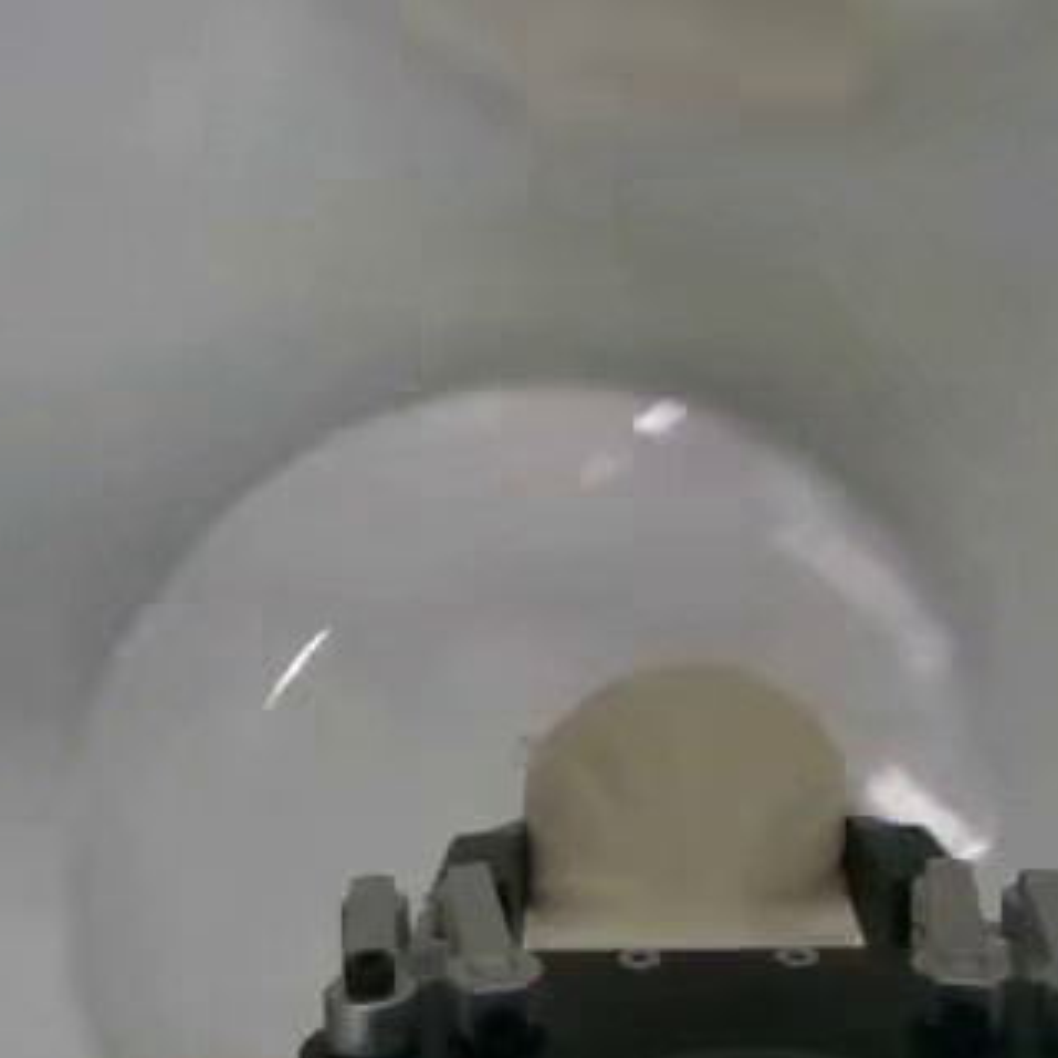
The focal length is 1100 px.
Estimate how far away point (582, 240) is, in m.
0.390
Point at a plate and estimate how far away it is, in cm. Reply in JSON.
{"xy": [286, 767], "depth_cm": 36.0}
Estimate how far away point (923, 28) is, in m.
0.424
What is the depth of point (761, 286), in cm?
40.7
